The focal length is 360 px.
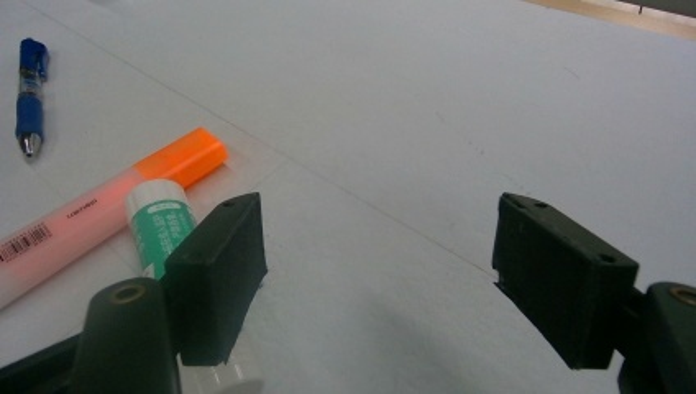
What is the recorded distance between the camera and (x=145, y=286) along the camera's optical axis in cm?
6.5

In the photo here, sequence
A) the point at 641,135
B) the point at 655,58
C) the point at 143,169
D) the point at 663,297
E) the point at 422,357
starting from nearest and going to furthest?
the point at 663,297 → the point at 422,357 → the point at 143,169 → the point at 641,135 → the point at 655,58

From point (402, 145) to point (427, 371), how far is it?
121 millimetres

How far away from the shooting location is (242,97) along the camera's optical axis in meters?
0.236

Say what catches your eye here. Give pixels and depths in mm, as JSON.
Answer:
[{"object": "glue stick", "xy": [160, 224], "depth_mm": 137}]

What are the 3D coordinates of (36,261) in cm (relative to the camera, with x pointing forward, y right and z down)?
(14.1, -12.3, 2.6)

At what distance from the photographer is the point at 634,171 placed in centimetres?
19.5

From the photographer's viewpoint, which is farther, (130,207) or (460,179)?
(460,179)

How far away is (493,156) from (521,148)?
2.0 cm

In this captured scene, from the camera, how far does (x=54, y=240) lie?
0.145 m

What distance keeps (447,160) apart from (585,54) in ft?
0.576

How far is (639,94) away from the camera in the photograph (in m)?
0.242

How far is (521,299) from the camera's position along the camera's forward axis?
8.7 centimetres

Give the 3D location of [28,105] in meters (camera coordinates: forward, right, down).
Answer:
(0.212, -0.191, -0.054)

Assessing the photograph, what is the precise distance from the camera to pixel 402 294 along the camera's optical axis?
0.147m

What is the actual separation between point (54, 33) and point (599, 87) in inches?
16.80

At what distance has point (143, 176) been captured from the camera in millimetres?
167

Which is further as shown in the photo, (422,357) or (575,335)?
(422,357)
